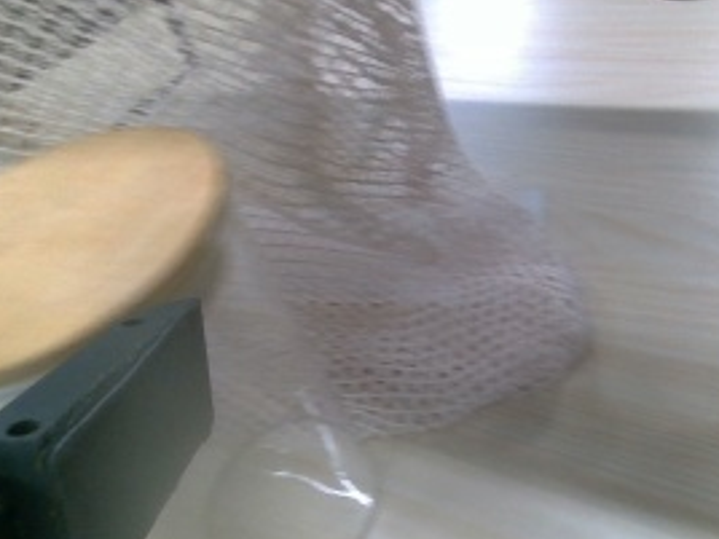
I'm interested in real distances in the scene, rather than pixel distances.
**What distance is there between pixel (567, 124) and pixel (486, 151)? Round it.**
0.05 metres

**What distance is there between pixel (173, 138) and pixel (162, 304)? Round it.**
0.05 metres

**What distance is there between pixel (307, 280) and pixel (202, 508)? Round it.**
0.10 metres

